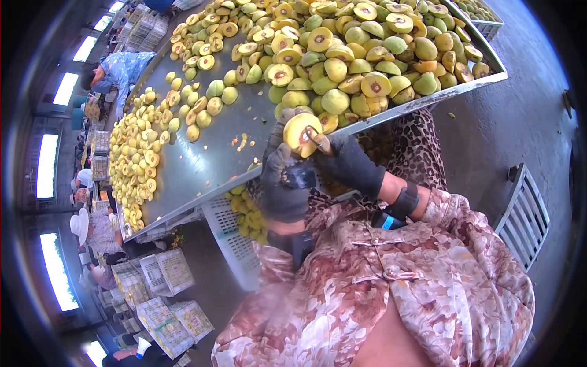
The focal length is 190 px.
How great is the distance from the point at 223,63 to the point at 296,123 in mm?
557

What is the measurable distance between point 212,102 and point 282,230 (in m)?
0.478

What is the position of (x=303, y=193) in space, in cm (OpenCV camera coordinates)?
(0.9, 2.1, 31.1)

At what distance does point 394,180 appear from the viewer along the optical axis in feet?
0.874

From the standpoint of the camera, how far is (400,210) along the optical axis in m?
0.268

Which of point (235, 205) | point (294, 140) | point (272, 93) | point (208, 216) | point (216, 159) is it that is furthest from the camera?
point (235, 205)

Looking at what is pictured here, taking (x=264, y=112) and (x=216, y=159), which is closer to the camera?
(x=264, y=112)

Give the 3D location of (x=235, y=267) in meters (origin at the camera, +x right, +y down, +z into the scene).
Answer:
(-0.280, 0.389, 0.748)

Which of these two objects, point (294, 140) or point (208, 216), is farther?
point (208, 216)

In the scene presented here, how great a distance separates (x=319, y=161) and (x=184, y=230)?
120.4 centimetres

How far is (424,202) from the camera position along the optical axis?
24.7 cm

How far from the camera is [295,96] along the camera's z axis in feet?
1.363

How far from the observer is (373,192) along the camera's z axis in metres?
0.268

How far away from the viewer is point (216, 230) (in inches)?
29.72

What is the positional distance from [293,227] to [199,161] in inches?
18.41

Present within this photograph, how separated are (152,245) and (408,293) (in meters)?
1.794

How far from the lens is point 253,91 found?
1.713 feet

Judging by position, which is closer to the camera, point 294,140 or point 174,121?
point 294,140

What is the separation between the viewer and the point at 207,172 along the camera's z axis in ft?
1.929

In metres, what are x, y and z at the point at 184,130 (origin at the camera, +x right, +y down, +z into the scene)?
(-0.451, -0.201, 0.631)

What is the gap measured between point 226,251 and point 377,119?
763 millimetres

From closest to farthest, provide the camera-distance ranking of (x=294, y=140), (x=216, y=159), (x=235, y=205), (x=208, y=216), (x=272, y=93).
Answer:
(x=294, y=140)
(x=272, y=93)
(x=216, y=159)
(x=208, y=216)
(x=235, y=205)

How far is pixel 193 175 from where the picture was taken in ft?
2.014
